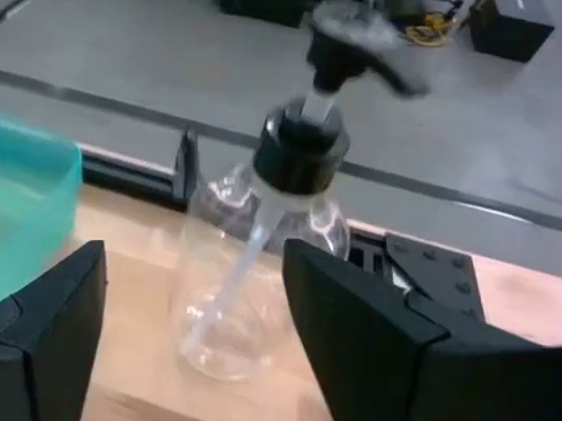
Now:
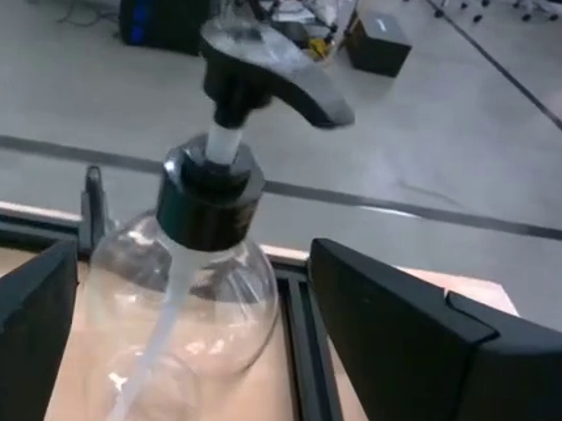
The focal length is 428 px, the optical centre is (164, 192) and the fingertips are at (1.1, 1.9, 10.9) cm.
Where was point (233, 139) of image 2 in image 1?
[327, 104]
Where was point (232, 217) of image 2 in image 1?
[317, 169]
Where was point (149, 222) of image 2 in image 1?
[245, 169]
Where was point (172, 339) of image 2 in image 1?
[247, 282]
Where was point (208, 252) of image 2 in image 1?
[293, 196]
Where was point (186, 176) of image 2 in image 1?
[283, 132]
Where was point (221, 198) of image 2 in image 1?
[309, 154]
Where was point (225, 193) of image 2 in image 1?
[314, 149]
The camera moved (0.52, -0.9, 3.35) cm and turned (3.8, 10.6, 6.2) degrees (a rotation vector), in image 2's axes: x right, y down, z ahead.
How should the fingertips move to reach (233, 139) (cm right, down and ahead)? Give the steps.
Match in image 1: (327, 104)
Lens distortion: small
Without the rotation = (327, 104) rotated by (-3.8, -10.6, -6.2) degrees = (232, 125)
Parallax in y = 125 − 139 = -14 px
Pixels from centre = 125 − 192 = -67 px
Depth = (focal length × move down − pixels from centre × move ahead) / parallax = (428 × (-0.9) − (-67) × 3.35) / (-14) = (-385.2 − (-224.45)) / (-14) = -160.75 / (-14) = 11.5 cm
Right of the camera = (x − centre x) × depth / focal length = (233 − 164) × 11.5 / 428 = 1.9 cm
Down from the camera = (y − centre y) × depth / focal length = (139 − 192) × 11.5 / 428 = -1.4 cm
Offset = (right, down, depth) − fingertips = (1.9, -1.4, 11.5) − (1.1, 1.9, 10.9) = (0.8, -3.3, 0.6) cm
If I closed now, would that point be between the fingertips? no
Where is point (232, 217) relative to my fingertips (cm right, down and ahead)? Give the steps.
Match in image 1: (317, 169)
Lens distortion: small
Without the rotation = (317, 169) rotated by (-3.8, -10.6, -6.2) degrees = (231, 186)
Parallax in y = 186 − 217 = -31 px
Pixels from centre = 186 − 192 = -6 px
Depth = (focal length × move down − pixels from centre × move ahead) / parallax = (428 × (-0.9) − (-6) × 3.35) / (-31) = (-385.2 − (-20.1)) / (-31) = -365.1 / (-31) = 11.8 cm
Right of the camera = (x − centre x) × depth / focal length = (232 − 164) × 11.8 / 428 = 1.9 cm
Down from the camera = (y − centre y) × depth / focal length = (217 − 192) × 11.8 / 428 = 0.7 cm
Offset = (right, down, depth) − fingertips = (1.9, 0.7, 11.8) − (1.1, 1.9, 10.9) = (0.8, -1.2, 0.9) cm
If I closed now, would that point be between the fingertips? maybe
